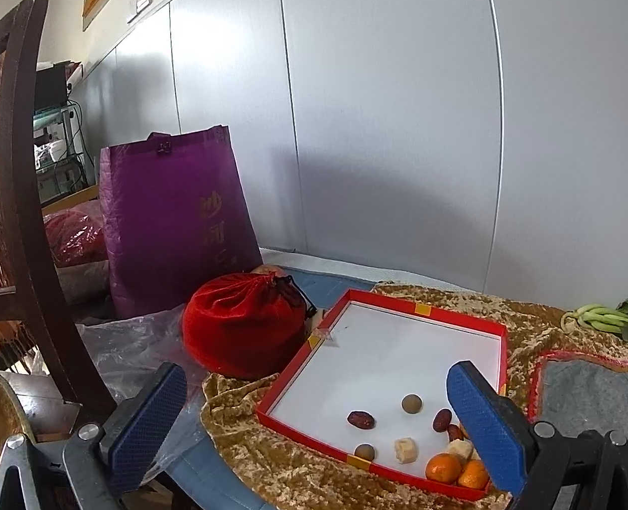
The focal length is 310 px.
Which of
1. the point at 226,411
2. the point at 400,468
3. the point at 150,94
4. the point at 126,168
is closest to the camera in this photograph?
the point at 400,468

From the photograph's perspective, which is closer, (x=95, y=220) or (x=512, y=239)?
(x=512, y=239)

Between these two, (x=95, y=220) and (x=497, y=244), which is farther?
(x=95, y=220)

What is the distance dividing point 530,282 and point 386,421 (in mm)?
368

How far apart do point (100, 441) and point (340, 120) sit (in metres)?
0.569

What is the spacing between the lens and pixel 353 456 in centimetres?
24.7

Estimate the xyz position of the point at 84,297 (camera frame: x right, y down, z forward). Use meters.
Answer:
(-0.485, 0.080, 0.514)

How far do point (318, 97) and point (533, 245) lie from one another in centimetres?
46.8

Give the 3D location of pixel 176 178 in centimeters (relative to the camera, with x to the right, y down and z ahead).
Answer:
(-18.3, -10.4, 37.5)

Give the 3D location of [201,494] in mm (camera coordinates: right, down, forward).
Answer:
(-118, 244, 231)

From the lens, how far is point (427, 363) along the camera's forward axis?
0.372 m

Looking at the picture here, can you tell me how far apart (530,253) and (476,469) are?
1.231 feet

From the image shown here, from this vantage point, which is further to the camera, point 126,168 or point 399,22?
point 399,22

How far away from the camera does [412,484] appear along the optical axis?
22.7 centimetres

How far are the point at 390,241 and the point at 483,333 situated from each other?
9.87 inches

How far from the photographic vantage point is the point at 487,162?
0.423 meters

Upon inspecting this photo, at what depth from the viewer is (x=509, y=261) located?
462 millimetres

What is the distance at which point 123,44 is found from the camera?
2.462 feet

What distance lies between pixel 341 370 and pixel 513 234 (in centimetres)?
36.1

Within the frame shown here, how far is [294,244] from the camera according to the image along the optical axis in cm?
70.7

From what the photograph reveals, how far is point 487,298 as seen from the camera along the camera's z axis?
485 millimetres

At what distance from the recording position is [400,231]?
559 mm

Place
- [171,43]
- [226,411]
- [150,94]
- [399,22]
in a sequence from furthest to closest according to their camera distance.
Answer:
[150,94] > [171,43] > [399,22] > [226,411]
